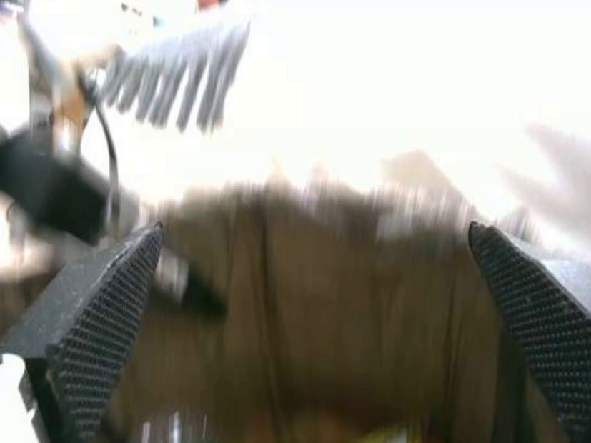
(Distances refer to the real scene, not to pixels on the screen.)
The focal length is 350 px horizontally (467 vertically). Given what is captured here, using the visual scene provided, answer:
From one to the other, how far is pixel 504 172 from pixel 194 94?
375 millimetres

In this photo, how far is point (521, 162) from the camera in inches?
8.23

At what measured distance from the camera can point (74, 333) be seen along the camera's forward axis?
0.225 feet

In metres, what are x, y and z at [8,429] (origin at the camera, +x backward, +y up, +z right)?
(-0.054, -0.025, -0.047)

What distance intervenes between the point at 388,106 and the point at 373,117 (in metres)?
0.01

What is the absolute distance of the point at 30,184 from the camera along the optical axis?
0.614 feet

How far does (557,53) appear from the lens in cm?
20.7

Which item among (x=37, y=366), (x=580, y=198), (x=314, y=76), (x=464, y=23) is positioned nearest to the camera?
(x=37, y=366)

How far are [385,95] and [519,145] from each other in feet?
0.32

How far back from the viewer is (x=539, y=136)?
20.5 centimetres

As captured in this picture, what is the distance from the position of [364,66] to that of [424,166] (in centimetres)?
8.9

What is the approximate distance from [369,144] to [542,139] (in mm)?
112

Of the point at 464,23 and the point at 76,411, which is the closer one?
the point at 76,411

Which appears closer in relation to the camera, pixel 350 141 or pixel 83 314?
pixel 83 314

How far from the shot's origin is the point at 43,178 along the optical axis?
18.8cm

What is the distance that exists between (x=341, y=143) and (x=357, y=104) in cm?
2.7

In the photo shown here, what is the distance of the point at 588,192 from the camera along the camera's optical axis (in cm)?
18.7

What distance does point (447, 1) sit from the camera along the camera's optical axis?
25.9 cm

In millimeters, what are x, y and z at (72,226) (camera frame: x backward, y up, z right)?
(-205, -2, -135)

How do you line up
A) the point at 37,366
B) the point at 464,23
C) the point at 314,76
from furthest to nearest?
the point at 314,76 > the point at 464,23 > the point at 37,366

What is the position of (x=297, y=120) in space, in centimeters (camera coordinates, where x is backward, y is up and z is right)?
(-32.4, 7.1, 0.2)

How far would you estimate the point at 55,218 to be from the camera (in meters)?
0.20
